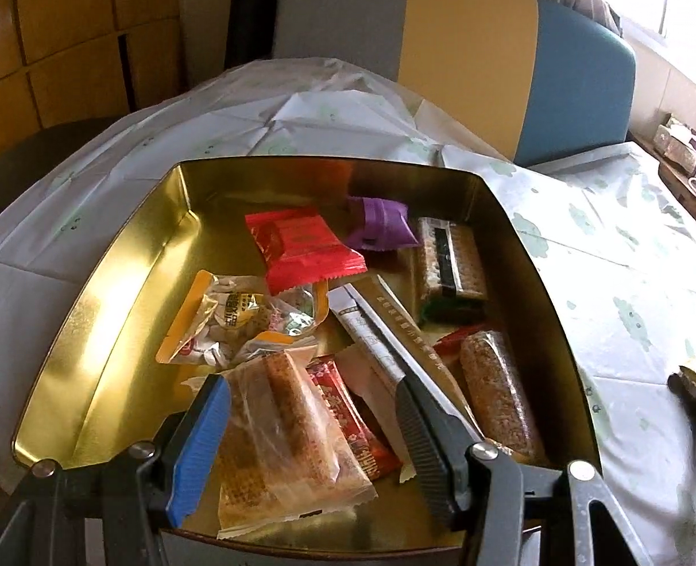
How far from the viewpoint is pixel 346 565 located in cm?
12.9

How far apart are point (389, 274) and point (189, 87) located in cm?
143.6

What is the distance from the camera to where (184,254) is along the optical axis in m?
0.26

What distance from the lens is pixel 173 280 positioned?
244 millimetres

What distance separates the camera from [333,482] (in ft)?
0.43

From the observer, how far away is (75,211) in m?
0.30

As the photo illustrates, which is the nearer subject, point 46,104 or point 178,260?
point 178,260

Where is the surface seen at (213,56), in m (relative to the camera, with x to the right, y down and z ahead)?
(-0.514, -0.915, 1.128)

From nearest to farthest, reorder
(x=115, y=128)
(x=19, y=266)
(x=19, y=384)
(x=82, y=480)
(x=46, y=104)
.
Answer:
(x=82, y=480)
(x=19, y=384)
(x=19, y=266)
(x=115, y=128)
(x=46, y=104)

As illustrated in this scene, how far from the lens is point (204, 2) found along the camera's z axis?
965 mm

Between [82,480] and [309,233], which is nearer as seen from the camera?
[82,480]

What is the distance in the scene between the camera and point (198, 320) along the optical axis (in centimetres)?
19.3

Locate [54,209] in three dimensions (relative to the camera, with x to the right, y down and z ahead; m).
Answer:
(-0.343, -0.089, 0.303)

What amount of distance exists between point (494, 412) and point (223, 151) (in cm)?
39.9

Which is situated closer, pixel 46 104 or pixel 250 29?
pixel 46 104

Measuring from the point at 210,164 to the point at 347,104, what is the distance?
14.68 inches

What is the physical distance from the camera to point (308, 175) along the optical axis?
298 mm

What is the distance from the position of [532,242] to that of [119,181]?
18.25 inches

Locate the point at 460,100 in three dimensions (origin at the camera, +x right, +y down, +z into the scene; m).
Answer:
(0.324, -0.501, 0.853)

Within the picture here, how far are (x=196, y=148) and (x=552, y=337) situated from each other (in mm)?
433

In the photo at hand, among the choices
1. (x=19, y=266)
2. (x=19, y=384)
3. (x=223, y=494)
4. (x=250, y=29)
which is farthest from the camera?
(x=250, y=29)

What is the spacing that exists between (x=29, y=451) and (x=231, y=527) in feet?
0.35

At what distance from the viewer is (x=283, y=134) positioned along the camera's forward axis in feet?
1.43
